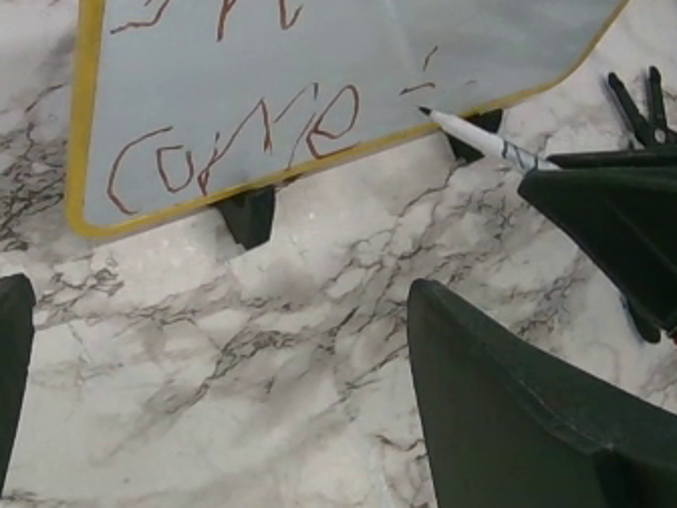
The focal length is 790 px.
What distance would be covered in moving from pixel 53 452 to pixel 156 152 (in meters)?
0.124

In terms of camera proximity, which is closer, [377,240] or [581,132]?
[377,240]

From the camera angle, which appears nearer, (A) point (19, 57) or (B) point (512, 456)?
(B) point (512, 456)

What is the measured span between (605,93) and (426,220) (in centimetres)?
17.0

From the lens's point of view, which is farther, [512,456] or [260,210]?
[260,210]

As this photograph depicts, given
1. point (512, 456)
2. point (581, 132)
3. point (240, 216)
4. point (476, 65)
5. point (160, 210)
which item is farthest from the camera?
point (581, 132)

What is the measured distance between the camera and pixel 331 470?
36.0cm

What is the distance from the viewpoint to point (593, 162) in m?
0.341

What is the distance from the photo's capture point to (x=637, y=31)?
0.529 meters

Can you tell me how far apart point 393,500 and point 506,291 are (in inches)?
4.98

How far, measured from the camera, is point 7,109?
0.312m

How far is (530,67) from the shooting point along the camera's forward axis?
406mm

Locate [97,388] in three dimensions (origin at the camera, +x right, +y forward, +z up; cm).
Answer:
(-9.7, 31.3, -5.4)

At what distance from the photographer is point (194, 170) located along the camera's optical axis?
0.300m

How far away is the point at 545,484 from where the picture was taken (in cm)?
8.6

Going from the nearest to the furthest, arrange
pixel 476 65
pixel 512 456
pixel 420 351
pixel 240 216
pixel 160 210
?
pixel 512 456, pixel 420 351, pixel 160 210, pixel 240 216, pixel 476 65

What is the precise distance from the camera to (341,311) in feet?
1.235

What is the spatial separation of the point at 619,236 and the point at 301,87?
0.465 feet

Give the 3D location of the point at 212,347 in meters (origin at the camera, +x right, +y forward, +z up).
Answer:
(-0.055, 0.341, -0.040)

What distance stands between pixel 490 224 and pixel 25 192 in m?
0.242

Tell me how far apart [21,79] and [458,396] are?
266 mm

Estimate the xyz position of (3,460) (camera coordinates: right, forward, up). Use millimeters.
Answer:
(-56, 130, -35)

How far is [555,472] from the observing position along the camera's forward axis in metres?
0.083
